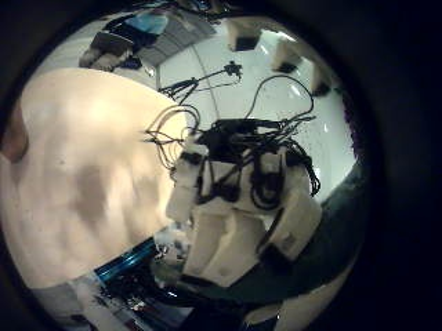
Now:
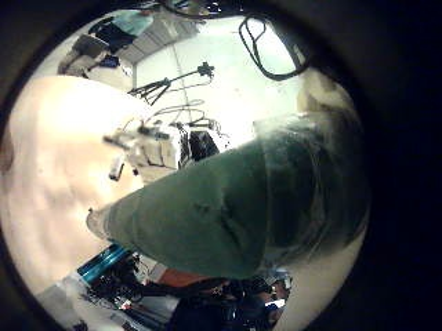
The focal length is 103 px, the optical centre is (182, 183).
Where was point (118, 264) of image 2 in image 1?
[138, 265]
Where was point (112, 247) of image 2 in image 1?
[135, 248]
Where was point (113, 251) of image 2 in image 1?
[136, 252]
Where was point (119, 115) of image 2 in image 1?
[150, 111]
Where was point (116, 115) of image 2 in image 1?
[147, 111]
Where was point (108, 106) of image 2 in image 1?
[138, 102]
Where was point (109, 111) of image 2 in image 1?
[140, 106]
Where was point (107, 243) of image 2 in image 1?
[130, 244]
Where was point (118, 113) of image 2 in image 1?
[148, 109]
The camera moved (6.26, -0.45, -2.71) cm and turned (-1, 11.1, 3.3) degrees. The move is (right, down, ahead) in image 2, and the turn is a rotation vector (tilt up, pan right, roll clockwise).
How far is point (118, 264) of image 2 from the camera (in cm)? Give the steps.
Same point in image 1: (138, 265)
Lens distortion: too large to triangulate
Depth ≈ 38.2 cm
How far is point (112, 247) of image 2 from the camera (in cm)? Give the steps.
Same point in image 1: (135, 248)
Lens distortion: too large to triangulate
Depth ≈ 38.6 cm
